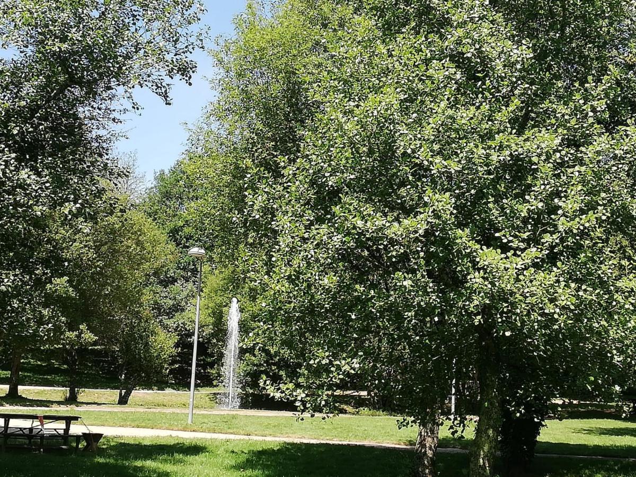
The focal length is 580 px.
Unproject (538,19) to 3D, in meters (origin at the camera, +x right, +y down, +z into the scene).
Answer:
(4.03, -4.01, 10.68)

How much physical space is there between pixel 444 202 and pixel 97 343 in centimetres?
2876

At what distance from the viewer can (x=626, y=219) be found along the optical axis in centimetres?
812

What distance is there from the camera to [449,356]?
8578 millimetres

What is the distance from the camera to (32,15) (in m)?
8.47

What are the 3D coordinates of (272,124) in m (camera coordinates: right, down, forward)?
(-1.10, -2.77, 14.19)

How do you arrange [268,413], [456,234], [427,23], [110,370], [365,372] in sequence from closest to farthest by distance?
1. [456,234]
2. [365,372]
3. [427,23]
4. [268,413]
5. [110,370]

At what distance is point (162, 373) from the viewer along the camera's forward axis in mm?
30375

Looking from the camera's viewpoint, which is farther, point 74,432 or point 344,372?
point 74,432

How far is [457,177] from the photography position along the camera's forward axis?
7.89 metres

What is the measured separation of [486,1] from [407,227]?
449 centimetres

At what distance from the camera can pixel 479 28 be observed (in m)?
8.95

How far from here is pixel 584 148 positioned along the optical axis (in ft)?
26.0

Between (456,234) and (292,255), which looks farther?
(292,255)

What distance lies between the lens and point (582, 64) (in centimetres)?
1049

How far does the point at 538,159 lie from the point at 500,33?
281 cm

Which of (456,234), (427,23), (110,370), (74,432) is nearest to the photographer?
(456,234)

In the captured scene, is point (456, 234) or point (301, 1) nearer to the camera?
point (456, 234)

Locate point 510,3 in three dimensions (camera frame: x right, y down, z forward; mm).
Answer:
(3507, -4290, 10641)

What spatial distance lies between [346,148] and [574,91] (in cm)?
392

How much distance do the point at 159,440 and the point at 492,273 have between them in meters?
10.2

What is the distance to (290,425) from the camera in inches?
762

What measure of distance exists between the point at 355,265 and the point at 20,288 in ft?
21.0
